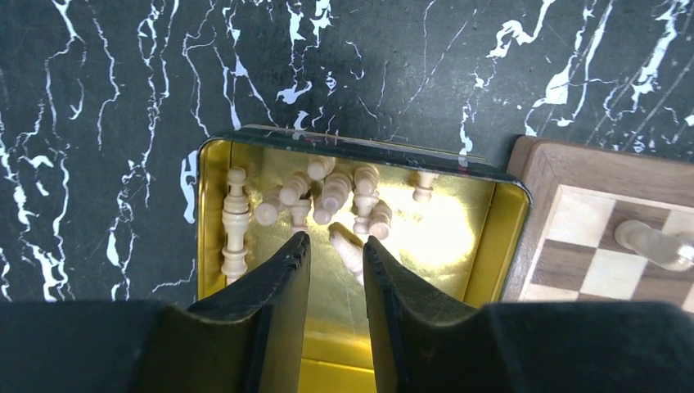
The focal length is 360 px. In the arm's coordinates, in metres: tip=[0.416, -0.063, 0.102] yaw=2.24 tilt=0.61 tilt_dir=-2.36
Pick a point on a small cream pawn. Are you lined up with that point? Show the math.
Small cream pawn: pixel (322, 164)
Going straight down, the gripper lands at: (342, 210)
Error right in the image ≈ -0.012 m
Error up in the image ≈ 0.024 m
Image right, in the arm's axes = (cos(yaw), sin(yaw)) = (cos(2.24), sin(2.24)) = (-0.620, 0.784)
Image up, in the arm's axes = (-sin(yaw), cos(yaw)) = (-0.784, -0.620)
Move = error right * image right + error up * image up = -0.012 * (-0.620, 0.784) + 0.024 * (-0.784, -0.620) = (-0.011, -0.024) m
Target = tip + move = (0.416, -0.063) + (-0.011, -0.024) = (0.405, -0.087) m
Length of the move = sqrt((-0.011)^2 + (-0.024)^2) = 0.026 m
Lined up (within 0.02 m)? 0.026 >= 0.02, so no
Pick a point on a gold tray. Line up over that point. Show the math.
Gold tray: pixel (452, 241)
Going straight down, the gripper lands at: (342, 210)
Error right in the image ≈ 0.070 m
Error up in the image ≈ -0.031 m
Image right, in the arm's axes = (cos(yaw), sin(yaw)) = (cos(2.24), sin(2.24)) = (-0.620, 0.784)
Image up, in the arm's axes = (-sin(yaw), cos(yaw)) = (-0.784, -0.620)
Move = error right * image right + error up * image up = 0.070 * (-0.620, 0.784) + (-0.031) * (-0.784, -0.620) = (-0.019, 0.074) m
Target = tip + move = (0.416, -0.063) + (-0.019, 0.074) = (0.397, 0.011) m
Length of the move = sqrt((-0.019)^2 + 0.074^2) = 0.076 m
Already lined up (within 0.02 m)? 0.076 >= 0.02, so no
